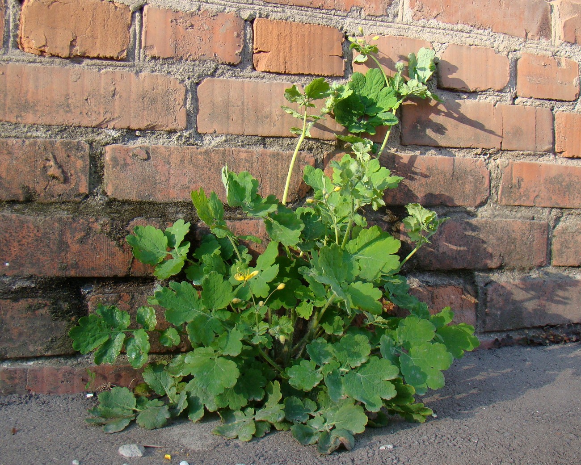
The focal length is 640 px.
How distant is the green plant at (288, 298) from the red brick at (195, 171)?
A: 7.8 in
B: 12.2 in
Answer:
A: 7.8 in
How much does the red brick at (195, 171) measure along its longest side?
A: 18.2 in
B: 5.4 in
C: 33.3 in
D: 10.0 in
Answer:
D: 10.0 in
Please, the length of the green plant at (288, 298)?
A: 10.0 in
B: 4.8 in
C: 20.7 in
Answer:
C: 20.7 in
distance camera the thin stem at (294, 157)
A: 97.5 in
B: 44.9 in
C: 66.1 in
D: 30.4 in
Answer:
D: 30.4 in
